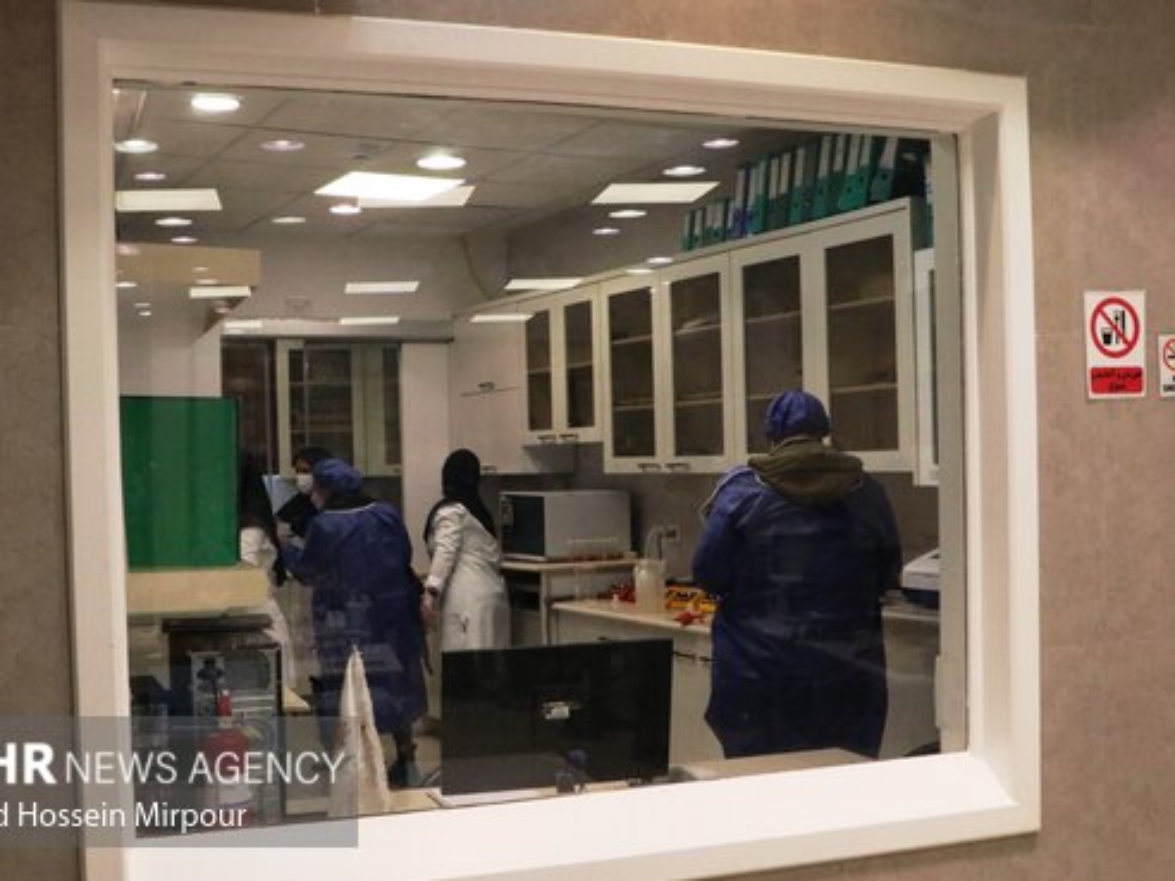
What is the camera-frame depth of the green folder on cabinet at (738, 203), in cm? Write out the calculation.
Edge pixels: (740, 168), (737, 239)
Physical size across the line of sight ≈ 24.8 cm
Size in the image = sqrt((740 - 737)^2 + (239 - 168)^2) = 71 px
Focal length ≈ 1390 px
Depth = focal length * physical size / size in the image = 1390 * 24.8 / 71 = 485.5 cm
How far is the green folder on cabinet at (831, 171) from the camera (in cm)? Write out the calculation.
Edge pixels: (837, 134), (825, 217)
Physical size across the line of sight ≈ 26.2 cm
Size in the image = sqrt((837 - 825)^2 + (217 - 134)^2) = 84 px
Depth = focal length * physical size / size in the image = 1390 * 26.2 / 84 = 433.5 cm
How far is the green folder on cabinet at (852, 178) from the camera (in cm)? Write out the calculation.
Edge pixels: (862, 134), (851, 211)
Physical size across the line of sight ≈ 23.2 cm
Size in the image = sqrt((862 - 851)^2 + (211 - 134)^2) = 78 px
Depth = focal length * physical size / size in the image = 1390 * 23.2 / 78 = 413.4 cm
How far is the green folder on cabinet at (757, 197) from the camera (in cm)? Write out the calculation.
Edge pixels: (760, 159), (754, 234)
Physical size across the line of sight ≈ 25.2 cm
Size in the image = sqrt((760 - 754)^2 + (234 - 159)^2) = 75 px
Depth = focal length * physical size / size in the image = 1390 * 25.2 / 75 = 467.0 cm
